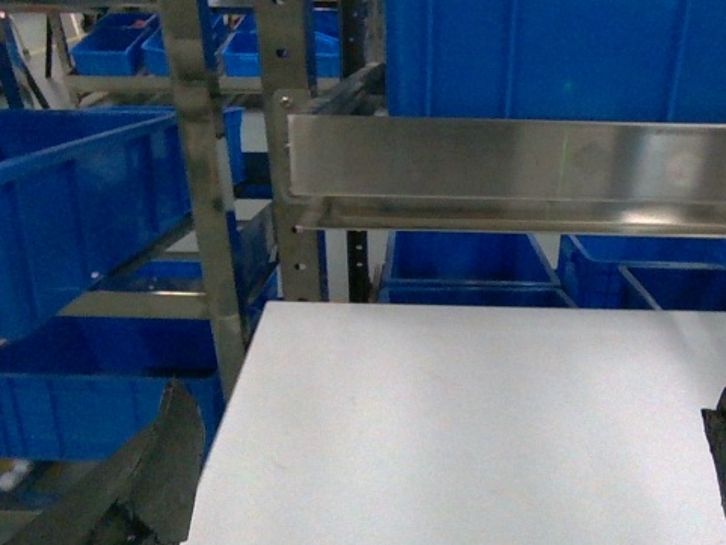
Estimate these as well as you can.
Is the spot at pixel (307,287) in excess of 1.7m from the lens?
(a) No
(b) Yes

(a)

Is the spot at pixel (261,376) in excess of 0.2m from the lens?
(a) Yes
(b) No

(a)

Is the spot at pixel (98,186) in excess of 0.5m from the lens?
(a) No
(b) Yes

(b)

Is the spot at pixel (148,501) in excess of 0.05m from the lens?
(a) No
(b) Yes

(b)

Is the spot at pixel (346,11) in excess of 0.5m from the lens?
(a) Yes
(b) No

(a)

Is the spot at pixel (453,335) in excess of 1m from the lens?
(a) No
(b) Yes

(a)

